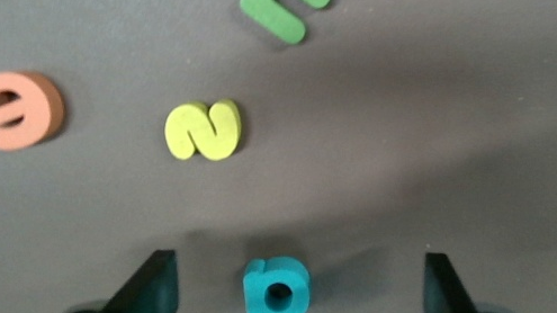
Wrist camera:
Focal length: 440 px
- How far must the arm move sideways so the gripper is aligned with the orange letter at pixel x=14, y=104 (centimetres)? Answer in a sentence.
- The left/right gap between the gripper fingers and the orange letter at pixel x=14, y=104 measures 9.6 centimetres left.
